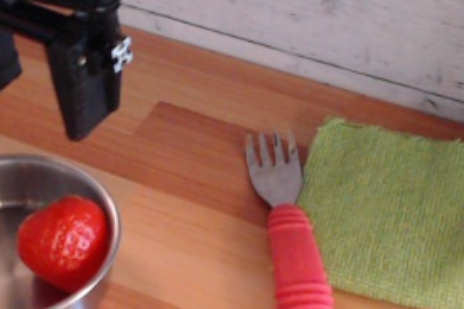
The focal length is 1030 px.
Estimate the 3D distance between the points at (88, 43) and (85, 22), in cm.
0.8
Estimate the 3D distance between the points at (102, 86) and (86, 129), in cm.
1.9
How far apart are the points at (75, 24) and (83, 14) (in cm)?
0.6
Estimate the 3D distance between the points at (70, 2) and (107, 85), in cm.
5.3
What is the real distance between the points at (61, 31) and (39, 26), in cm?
1.2
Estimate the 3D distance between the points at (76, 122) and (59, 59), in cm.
3.1
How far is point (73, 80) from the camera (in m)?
0.384
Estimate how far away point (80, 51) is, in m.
0.375
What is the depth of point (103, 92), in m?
0.412
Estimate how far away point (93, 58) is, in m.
0.383
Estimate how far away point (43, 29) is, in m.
0.392
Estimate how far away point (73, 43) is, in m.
0.373
